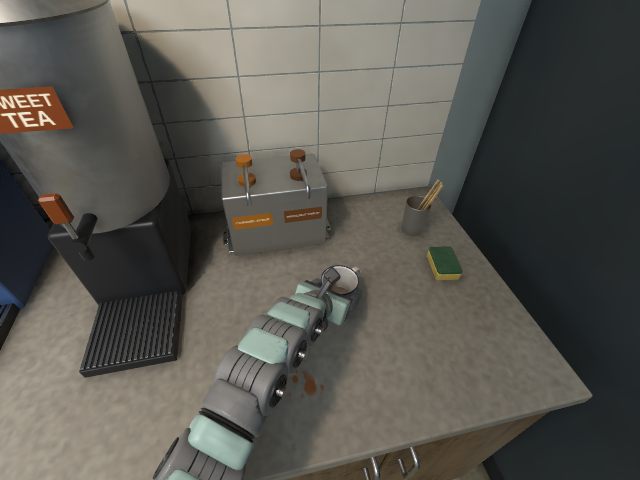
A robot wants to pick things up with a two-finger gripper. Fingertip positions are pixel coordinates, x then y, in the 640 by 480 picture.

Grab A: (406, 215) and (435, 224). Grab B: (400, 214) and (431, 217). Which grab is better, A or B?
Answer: B

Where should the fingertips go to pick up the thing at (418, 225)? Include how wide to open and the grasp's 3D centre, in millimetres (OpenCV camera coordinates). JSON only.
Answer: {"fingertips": [[399, 212], [430, 221]], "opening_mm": 90, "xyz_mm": [269, -65, 963]}

